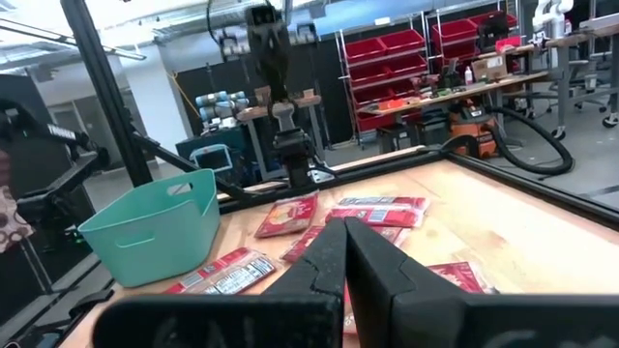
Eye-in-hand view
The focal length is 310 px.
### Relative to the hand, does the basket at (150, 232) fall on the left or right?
left

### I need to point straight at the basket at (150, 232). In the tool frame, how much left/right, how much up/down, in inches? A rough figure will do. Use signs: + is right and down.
(-10, 7)

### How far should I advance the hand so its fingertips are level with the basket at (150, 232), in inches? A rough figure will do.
12

